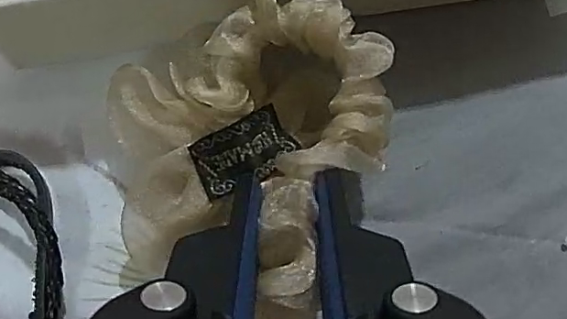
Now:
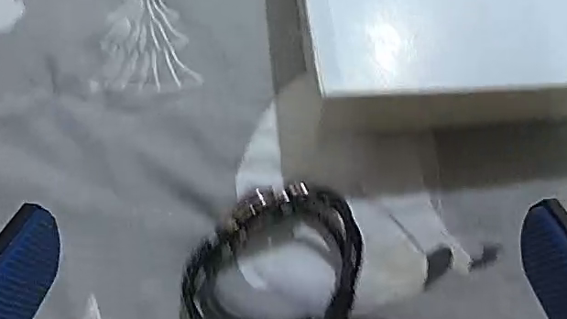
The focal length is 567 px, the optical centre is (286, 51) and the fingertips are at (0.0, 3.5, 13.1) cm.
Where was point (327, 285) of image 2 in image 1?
[24, 295]
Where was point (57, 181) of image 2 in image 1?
out of view
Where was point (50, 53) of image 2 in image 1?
out of view
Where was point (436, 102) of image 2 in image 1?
out of view
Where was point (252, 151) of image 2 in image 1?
out of view
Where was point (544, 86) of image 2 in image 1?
out of view
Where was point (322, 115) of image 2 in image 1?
out of view
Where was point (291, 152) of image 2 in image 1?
out of view
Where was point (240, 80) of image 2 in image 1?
out of view
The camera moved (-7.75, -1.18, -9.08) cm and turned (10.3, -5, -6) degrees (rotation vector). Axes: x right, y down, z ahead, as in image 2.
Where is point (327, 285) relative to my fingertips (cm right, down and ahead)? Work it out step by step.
Match in image 1: (24, 295)
Lens distortion: too large to triangulate
Depth ≈ 20.5 cm
Right of the camera ≈ 1.6 cm
Down from the camera ≈ 9.0 cm
Offset = (right, down, depth) - fingertips = (1.6, 9.0, 20.5) - (0.0, 3.5, 13.1) = (1.6, 5.5, 7.4) cm
Between the fingers? no
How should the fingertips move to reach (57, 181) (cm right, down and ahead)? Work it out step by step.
Match in image 1: out of view, so can't triangulate
Depth ≈ 22.2 cm
Right of the camera ≈ -9.7 cm
Down from the camera ≈ 5.5 cm
Offset = (right, down, depth) - fingertips = (-9.7, 5.5, 22.2) - (0.0, 3.5, 13.1) = (-9.7, 2.0, 9.1) cm
Between the fingers? no
